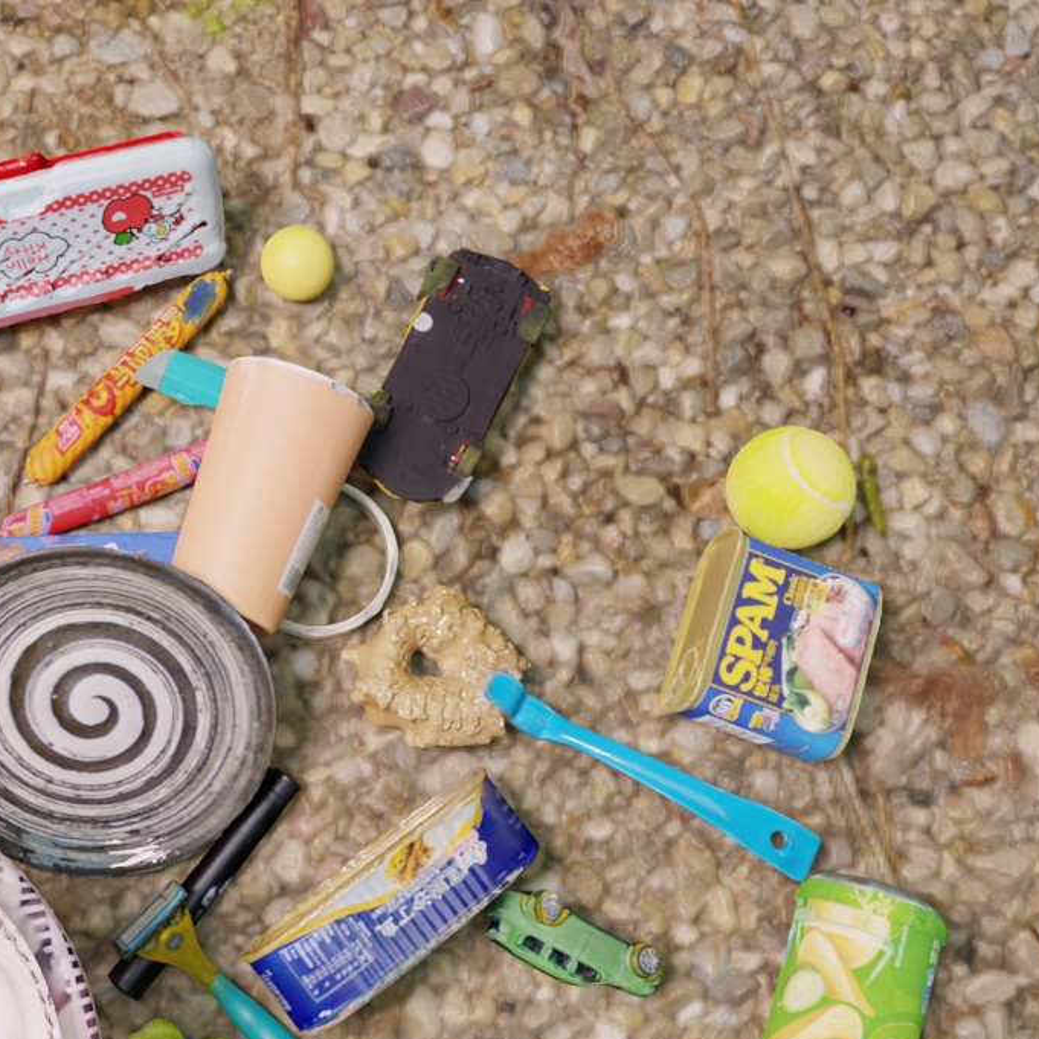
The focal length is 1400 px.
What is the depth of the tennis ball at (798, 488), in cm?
73.8
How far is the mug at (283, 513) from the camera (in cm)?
69.3
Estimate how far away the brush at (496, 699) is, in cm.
70.6
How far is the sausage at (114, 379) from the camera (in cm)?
75.2
